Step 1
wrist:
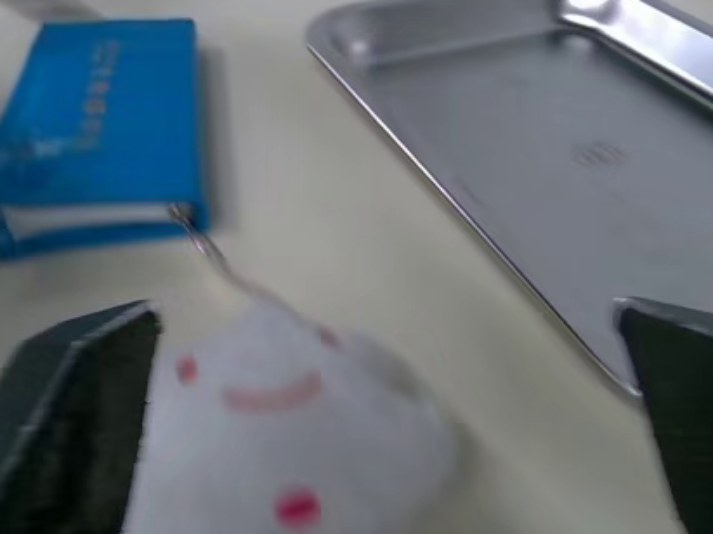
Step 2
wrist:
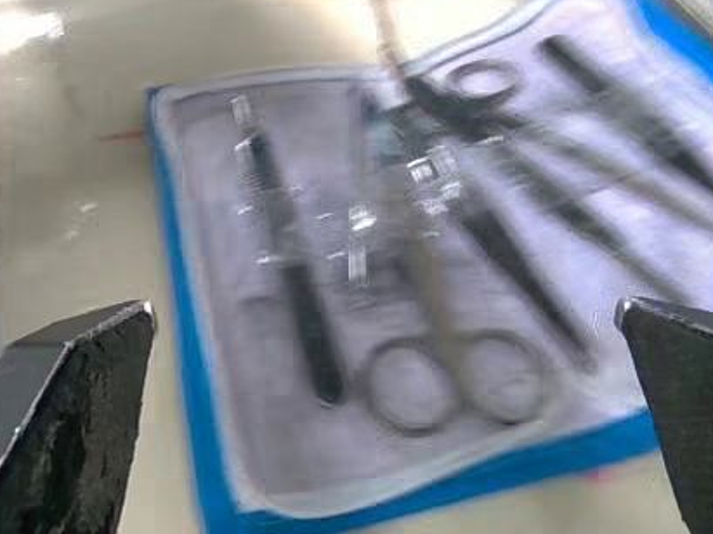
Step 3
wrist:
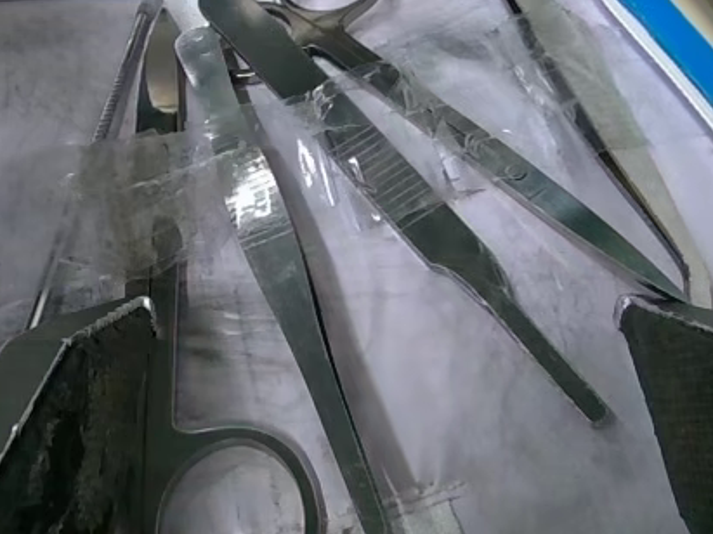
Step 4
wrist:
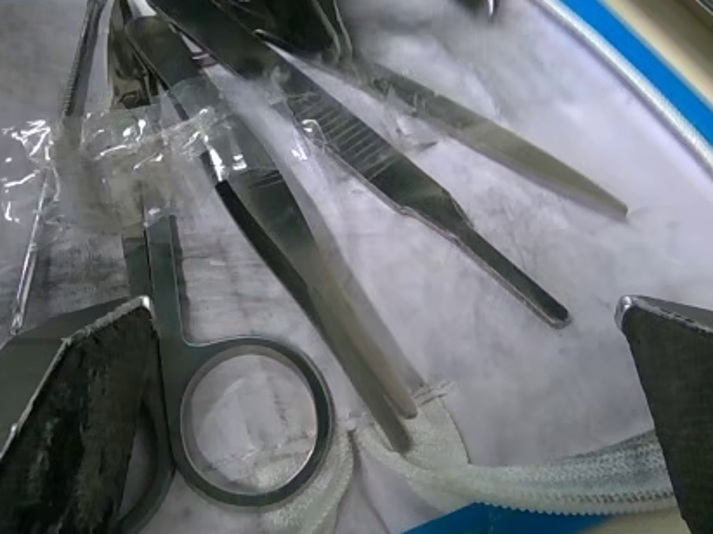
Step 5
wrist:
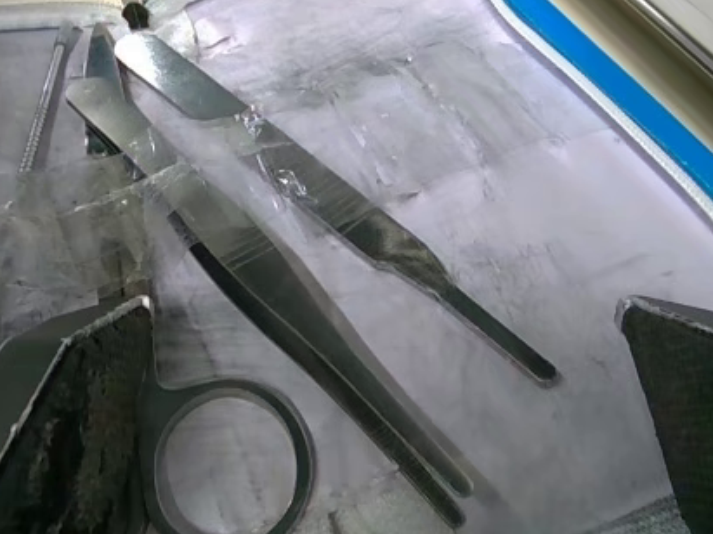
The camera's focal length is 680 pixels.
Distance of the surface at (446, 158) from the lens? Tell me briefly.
Estimated at 13.3 cm.
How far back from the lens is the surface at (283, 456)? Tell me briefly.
Roughly 9.8 cm.
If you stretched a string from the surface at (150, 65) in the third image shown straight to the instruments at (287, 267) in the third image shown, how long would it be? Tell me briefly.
Close to 6.3 cm.
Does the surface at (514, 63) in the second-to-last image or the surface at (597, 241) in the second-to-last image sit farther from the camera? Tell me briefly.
The surface at (514, 63) in the second-to-last image, by depth.
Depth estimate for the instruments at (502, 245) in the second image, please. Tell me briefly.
19.1 cm, roughly.
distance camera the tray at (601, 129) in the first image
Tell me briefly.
Depth: 34.2 cm.
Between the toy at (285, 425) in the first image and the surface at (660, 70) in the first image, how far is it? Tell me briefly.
32.8 cm or so.
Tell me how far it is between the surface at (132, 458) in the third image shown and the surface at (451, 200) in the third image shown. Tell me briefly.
~7.2 cm
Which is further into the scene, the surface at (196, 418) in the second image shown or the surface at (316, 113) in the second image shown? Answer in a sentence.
It's the surface at (316, 113) in the second image shown.
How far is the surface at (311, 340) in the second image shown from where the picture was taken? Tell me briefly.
17.1 cm, roughly.
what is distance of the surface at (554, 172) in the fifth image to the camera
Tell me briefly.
13.1 cm from the camera.
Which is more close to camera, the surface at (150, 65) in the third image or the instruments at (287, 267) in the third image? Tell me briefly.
Looks like the instruments at (287, 267) in the third image.
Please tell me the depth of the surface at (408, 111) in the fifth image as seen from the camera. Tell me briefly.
Close to 14.1 cm.
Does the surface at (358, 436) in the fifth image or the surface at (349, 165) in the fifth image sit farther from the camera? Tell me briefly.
the surface at (349, 165) in the fifth image
